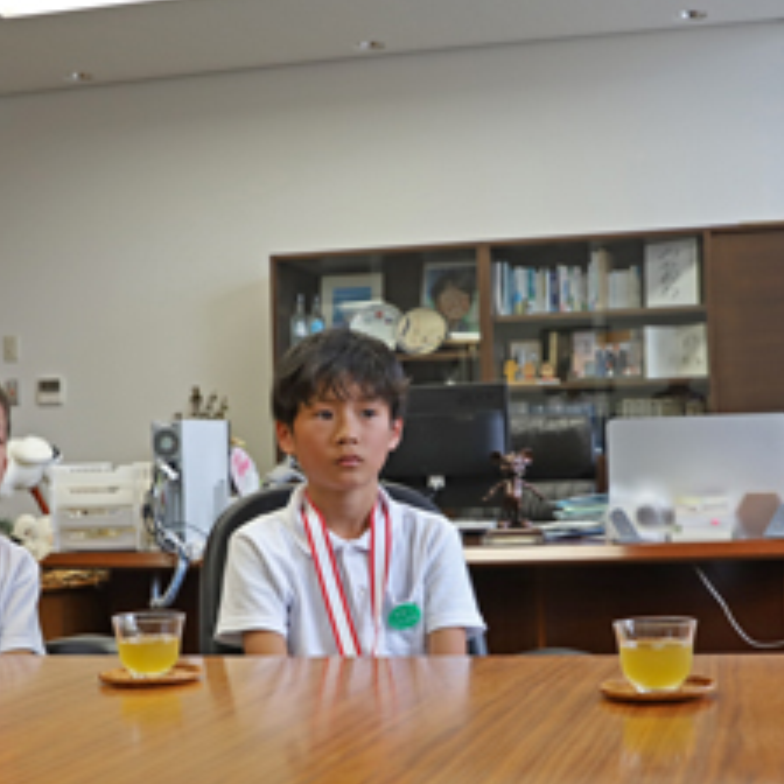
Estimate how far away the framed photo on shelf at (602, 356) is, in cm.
578.5
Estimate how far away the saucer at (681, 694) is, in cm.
129.0
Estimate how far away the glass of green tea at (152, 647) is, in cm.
151.7
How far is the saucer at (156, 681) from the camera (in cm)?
150.7
